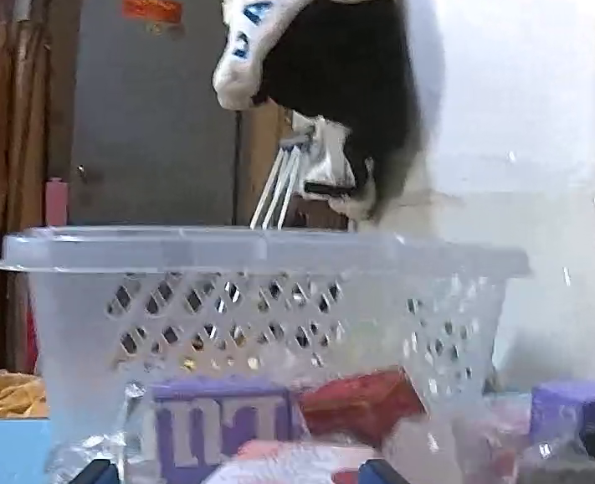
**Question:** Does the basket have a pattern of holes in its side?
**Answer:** Yes, its side has a lattice of diamond-like holes.

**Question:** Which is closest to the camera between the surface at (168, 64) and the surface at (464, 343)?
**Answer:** In this photo, of the surface at (168, 64) and the surface at (464, 343), the one closer to the camera is the surface at (464, 343).

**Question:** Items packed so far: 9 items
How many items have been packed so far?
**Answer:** 9 items

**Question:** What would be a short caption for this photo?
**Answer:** Plastic basket behind colourful packages

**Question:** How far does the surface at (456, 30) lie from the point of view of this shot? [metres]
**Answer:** The distance between the lens and the surface at (456, 30) is 1.32 m.

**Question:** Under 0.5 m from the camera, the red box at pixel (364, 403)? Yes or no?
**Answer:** Yes.

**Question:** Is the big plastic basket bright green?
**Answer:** No, it's clear or whitish.

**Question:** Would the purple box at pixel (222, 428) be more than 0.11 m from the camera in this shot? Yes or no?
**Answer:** Yes.

